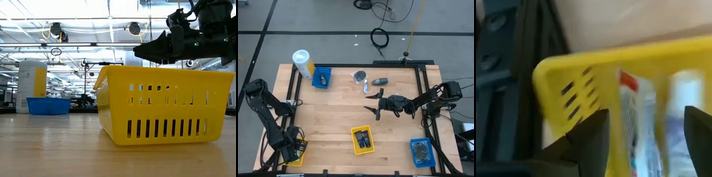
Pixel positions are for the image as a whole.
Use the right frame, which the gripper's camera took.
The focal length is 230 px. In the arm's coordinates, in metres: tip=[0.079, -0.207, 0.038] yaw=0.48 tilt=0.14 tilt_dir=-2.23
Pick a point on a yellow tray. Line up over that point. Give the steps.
Yellow tray: at (692, 47)
Spot straight below the gripper: (647, 91)
Offset right in the picture ≈ 0.020 m
Offset up in the picture ≈ 0.031 m
Picture right, in the arm's axes = (cos(yaw), sin(yaw)) = (cos(0.48), sin(0.48)) = (0.887, 0.462)
Picture up, in the arm's axes = (-sin(yaw), cos(yaw)) = (-0.462, 0.887)
Move = offset right × picture right + offset up × picture up = 0.020 × (0.887, 0.462) + 0.031 × (-0.462, 0.887) = (0.003, 0.037) m
Target = tip + move = (0.079, -0.207) + (0.003, 0.037) = (0.082, -0.170) m
Length of the move = √(0.003² + 0.037²) = 0.037 m
Already lined up (within 0.02 m)? 0.037 ≥ 0.02, so no
